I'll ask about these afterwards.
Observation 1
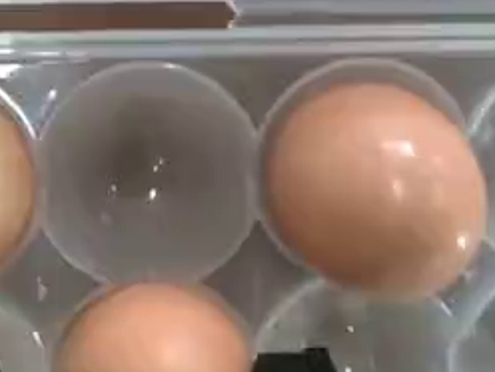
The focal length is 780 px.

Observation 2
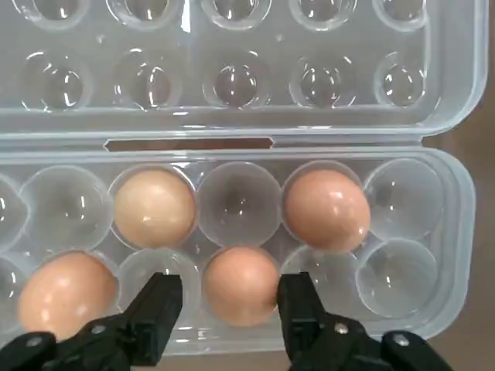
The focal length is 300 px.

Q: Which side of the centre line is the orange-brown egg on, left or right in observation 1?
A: right
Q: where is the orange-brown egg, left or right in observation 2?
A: right
